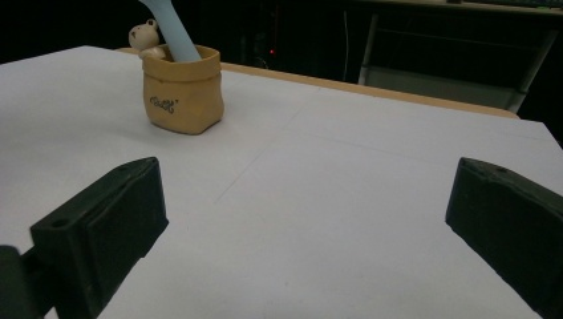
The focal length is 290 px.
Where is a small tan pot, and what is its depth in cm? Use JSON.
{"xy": [185, 106], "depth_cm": 28.6}
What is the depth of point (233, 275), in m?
0.170
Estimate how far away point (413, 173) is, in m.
0.259
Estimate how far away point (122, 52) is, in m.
0.577
